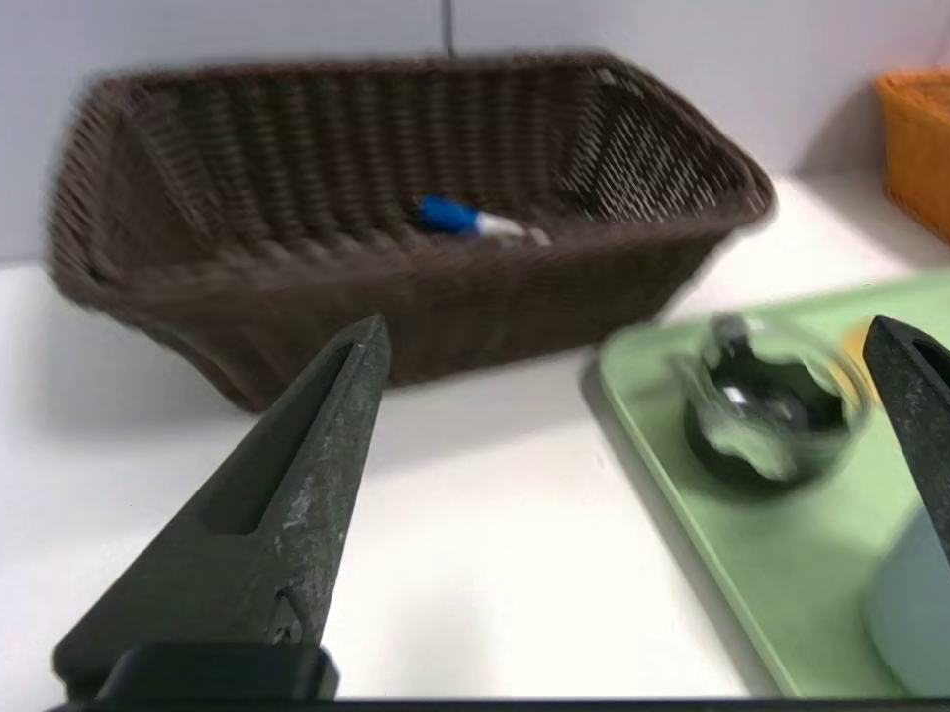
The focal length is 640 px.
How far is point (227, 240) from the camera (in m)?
0.369
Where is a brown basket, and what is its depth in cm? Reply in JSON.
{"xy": [246, 171], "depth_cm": 36.0}
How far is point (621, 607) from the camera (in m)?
0.246
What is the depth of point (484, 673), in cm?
22.3
